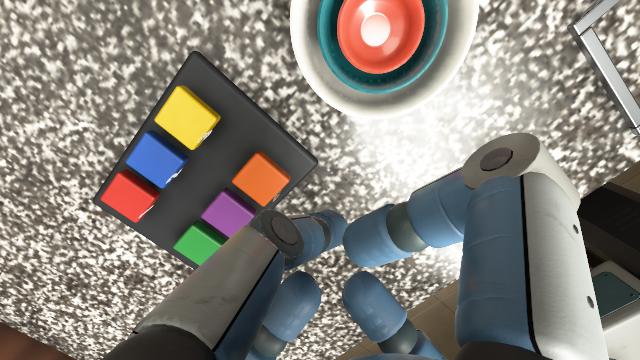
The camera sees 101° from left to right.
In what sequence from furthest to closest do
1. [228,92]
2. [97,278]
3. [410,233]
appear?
[97,278], [228,92], [410,233]

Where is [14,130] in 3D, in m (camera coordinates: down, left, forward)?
(-0.053, 0.329, 0.284)

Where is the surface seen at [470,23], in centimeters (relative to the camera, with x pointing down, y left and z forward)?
(-11.4, -11.0, 19.2)

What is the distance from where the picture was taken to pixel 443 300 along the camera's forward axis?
155.7 cm

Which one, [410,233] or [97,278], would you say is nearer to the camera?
[410,233]

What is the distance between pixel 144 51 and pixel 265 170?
0.159 metres

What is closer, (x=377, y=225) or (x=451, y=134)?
(x=377, y=225)

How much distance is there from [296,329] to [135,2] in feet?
0.973

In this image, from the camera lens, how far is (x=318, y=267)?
0.346m

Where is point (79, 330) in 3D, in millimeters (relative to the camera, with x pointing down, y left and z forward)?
(232, 371, 407)

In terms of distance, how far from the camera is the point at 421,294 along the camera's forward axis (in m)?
0.360

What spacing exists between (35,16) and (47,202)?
205mm

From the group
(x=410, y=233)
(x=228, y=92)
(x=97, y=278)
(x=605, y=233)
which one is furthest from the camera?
(x=605, y=233)

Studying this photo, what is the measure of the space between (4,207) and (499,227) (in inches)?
19.76

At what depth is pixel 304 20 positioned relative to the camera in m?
0.208

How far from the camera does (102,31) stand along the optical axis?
0.803 feet

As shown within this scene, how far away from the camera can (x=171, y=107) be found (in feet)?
0.793

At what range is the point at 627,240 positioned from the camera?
1.281 feet

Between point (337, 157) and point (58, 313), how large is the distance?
18.83 inches

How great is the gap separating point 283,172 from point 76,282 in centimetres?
35.2

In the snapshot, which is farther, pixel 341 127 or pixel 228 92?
pixel 341 127

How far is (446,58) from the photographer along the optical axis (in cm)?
21.3

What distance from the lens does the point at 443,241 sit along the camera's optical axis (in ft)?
0.278
